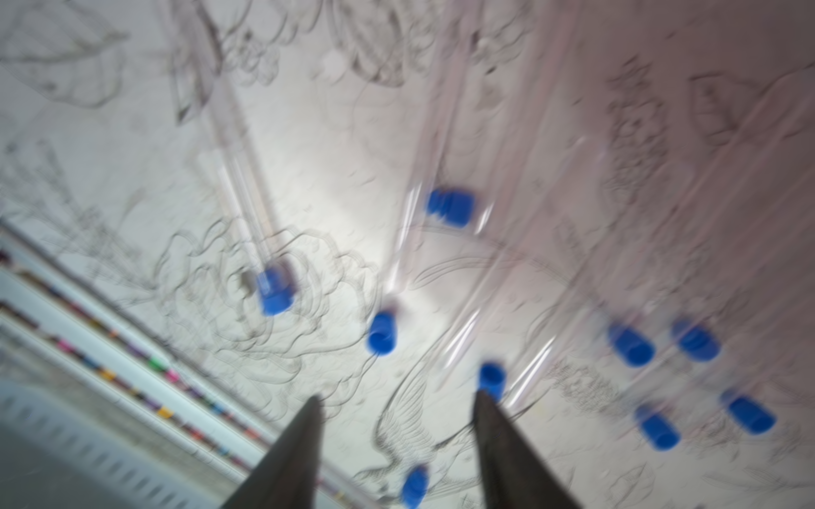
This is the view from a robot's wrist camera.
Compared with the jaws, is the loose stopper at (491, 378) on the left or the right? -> right
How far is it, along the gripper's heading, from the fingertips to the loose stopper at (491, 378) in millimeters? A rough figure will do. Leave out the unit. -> 60
